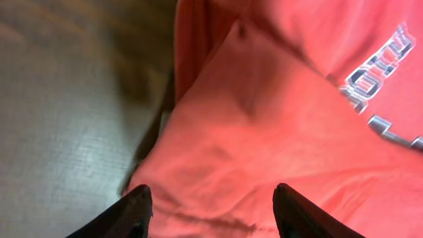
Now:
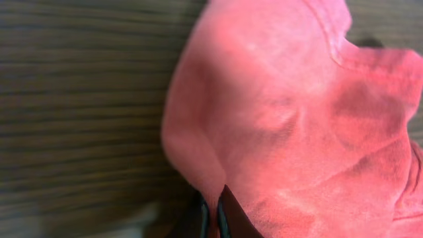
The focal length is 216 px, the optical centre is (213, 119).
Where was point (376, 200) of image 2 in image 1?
[399, 90]
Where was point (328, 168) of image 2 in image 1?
[386, 41]
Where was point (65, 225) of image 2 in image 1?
out of view
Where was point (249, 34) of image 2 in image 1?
out of view
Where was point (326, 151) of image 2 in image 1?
[391, 26]
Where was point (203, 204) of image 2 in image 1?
on the gripper
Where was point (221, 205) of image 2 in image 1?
on the gripper
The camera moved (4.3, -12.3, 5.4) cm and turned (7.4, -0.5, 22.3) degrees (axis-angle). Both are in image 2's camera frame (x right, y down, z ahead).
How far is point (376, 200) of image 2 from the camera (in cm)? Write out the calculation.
In image 1: (399, 90)
Lens distortion: small
With the camera's turn undone = (399, 90) rotated by (-7.4, 0.5, -22.3) degrees = (378, 50)
Shift in y = 50 − 200 = -150 px
Pixels from centre = 50 − 119 = -69 px
Depth = (focal length × move down − pixels from centre × move ahead) ÷ shift = (216 × (-12.3) − (-69) × 5.4) ÷ (-150) = (-2656.8 − (-372.6)) ÷ (-150) = -2284.2 ÷ (-150) = 15.2 cm
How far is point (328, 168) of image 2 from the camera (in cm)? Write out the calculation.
In image 1: (386, 41)
Lens distortion: small
With the camera's turn undone = (386, 41) rotated by (-7.4, 0.5, -22.3) degrees = (344, 14)
Shift in y = 14 − 168 = -154 px
Pixels from centre = 14 − 119 = -105 px
Depth = (focal length × move down − pixels from centre × move ahead) ÷ shift = (216 × (-12.3) − (-105) × 5.4) ÷ (-154) = (-2656.8 − (-567)) ÷ (-154) = -2089.8 ÷ (-154) = 13.6 cm
